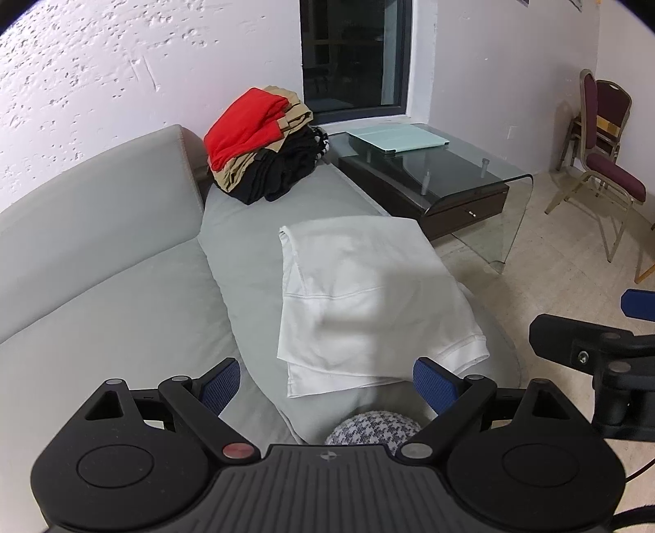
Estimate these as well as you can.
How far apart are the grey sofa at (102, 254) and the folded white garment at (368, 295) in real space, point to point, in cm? I get 53.0 centimetres.
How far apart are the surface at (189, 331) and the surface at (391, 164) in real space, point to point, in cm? I get 60.9 centimetres.
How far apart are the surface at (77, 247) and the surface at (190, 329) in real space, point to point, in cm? I get 33.5 centimetres.
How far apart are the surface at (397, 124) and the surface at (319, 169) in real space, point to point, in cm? I get 51.5 centimetres.
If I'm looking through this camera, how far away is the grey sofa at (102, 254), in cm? Roughly 48.9 centimetres.
